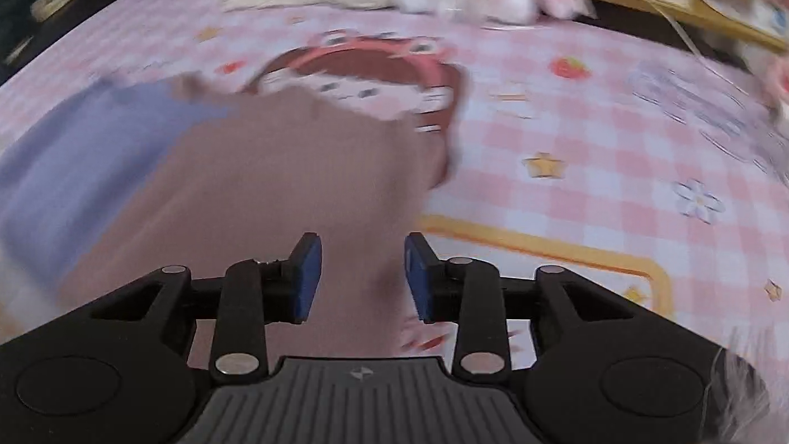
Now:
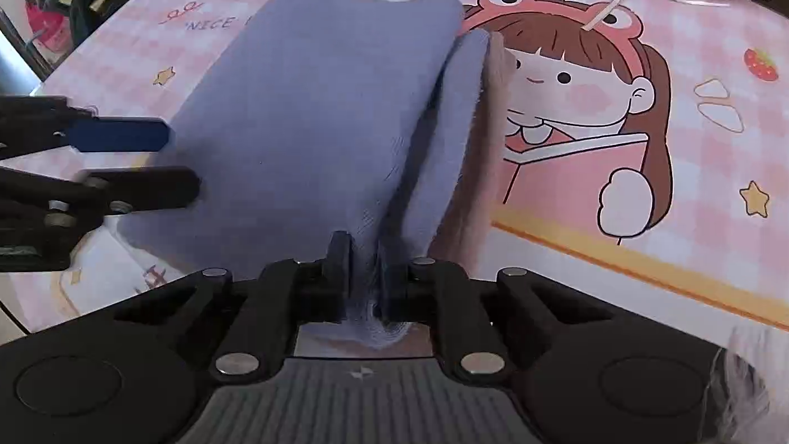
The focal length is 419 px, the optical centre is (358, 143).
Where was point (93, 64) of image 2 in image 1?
[8, 104]
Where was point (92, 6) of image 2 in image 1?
[8, 59]
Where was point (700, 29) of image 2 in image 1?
[510, 48]
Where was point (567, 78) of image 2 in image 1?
[369, 93]
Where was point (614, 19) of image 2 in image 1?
[422, 48]
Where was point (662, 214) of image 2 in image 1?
[438, 181]
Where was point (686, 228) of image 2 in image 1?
[466, 191]
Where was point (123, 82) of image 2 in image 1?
[31, 117]
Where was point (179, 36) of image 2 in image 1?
[79, 81]
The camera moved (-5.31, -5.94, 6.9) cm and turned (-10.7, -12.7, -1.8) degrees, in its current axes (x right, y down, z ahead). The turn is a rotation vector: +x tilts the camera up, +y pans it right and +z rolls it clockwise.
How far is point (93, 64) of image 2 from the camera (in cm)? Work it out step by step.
Match in image 1: (8, 104)
Lens distortion: too large to triangulate
Depth by eye ≈ 44.6 cm
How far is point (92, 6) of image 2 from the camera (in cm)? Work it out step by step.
Match in image 1: (8, 59)
Lens distortion: too large to triangulate
Depth by eye ≈ 55.9 cm
